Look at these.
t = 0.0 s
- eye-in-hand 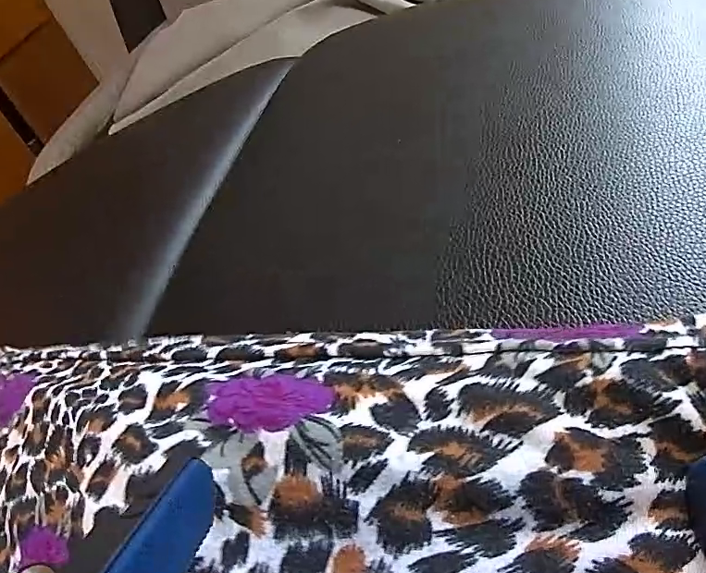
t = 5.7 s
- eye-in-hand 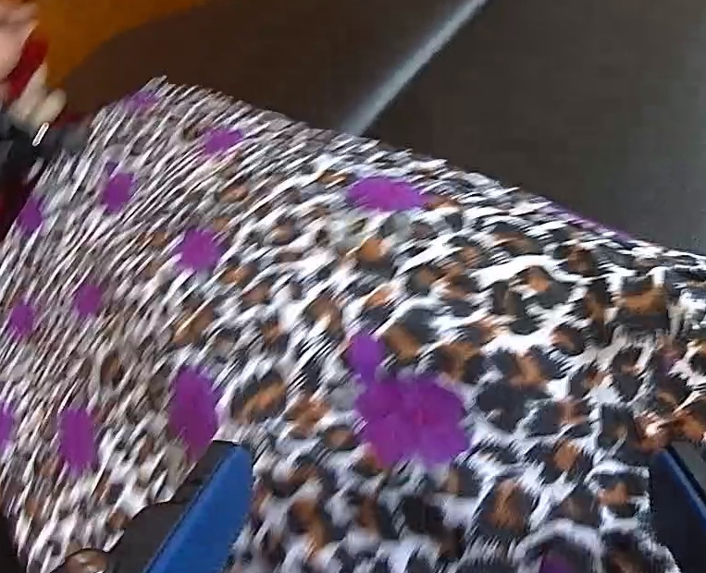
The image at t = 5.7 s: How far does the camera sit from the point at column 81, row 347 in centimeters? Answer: 23.0 centimetres.
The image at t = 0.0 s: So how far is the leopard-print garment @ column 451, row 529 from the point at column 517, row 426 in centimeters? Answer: 2.6 centimetres.
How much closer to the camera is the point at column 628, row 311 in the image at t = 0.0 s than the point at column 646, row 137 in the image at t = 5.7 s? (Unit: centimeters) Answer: 6.5 centimetres.
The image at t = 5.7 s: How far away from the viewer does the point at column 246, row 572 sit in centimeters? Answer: 14.0 centimetres.
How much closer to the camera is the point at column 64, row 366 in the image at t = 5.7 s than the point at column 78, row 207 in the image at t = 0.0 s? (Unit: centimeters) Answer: 17.8 centimetres.
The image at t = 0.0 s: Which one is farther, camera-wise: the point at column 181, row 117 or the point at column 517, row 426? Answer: The point at column 181, row 117.
